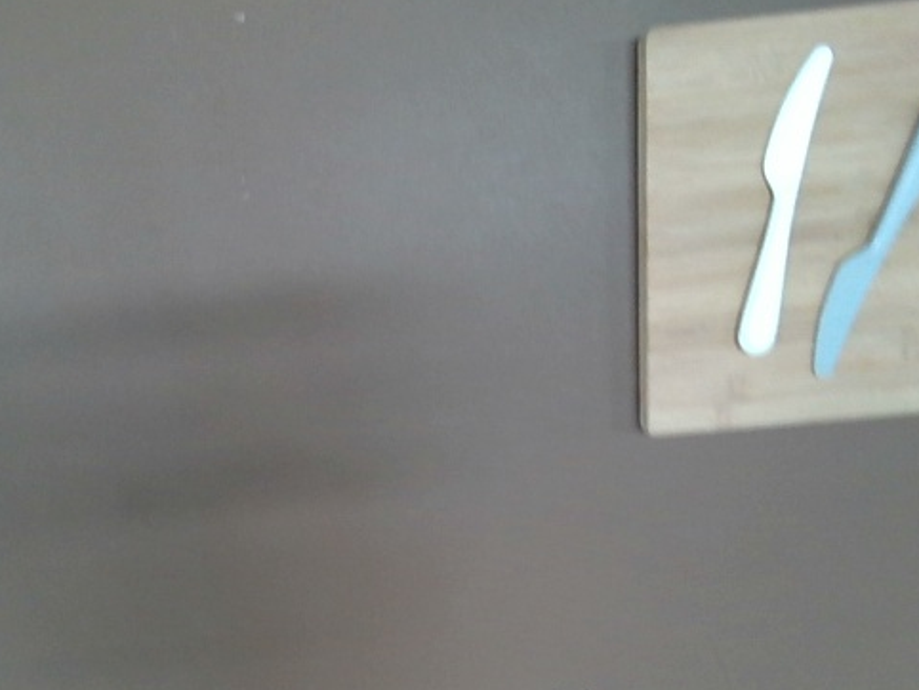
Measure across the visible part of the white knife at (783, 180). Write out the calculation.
True size: about 17.2 cm
Edges: (748, 352), (809, 54)
Size in pixels = sqrt((809 - 748)^2 + (352 - 54)^2) = 304 px
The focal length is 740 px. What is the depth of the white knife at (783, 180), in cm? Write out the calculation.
Distance from the camera = focal length * true size / size in pixels = 740 * 17.2 / 304 = 41.9 cm
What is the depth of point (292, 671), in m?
0.533
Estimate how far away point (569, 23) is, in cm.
42.1
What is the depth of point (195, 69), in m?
0.427
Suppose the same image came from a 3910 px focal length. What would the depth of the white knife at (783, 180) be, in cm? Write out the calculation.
Distance from the camera = focal length * true size / size in pixels = 3910 * 17.2 / 304 = 221.2 cm
